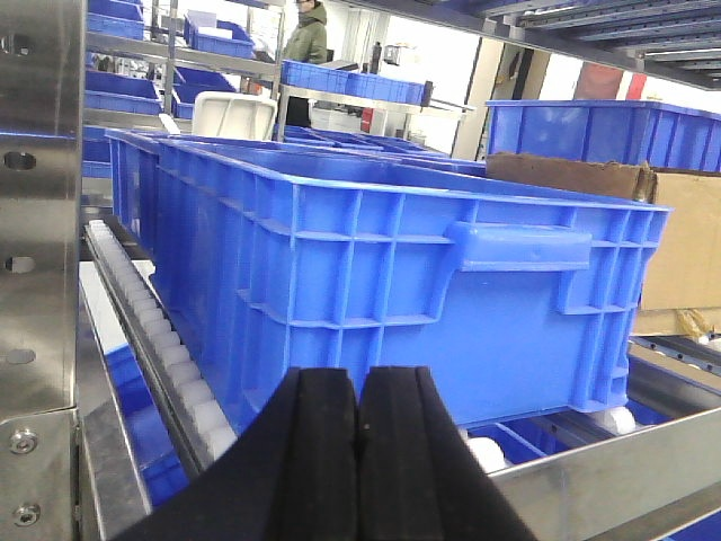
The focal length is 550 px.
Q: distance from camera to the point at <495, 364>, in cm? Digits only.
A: 37.5
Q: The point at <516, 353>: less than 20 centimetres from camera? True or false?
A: false
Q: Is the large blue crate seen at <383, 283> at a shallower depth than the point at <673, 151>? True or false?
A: true
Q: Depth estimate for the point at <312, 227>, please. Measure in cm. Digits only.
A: 29.1
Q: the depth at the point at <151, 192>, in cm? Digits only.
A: 64.1
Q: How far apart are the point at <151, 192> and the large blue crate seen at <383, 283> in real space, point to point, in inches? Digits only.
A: 16.6
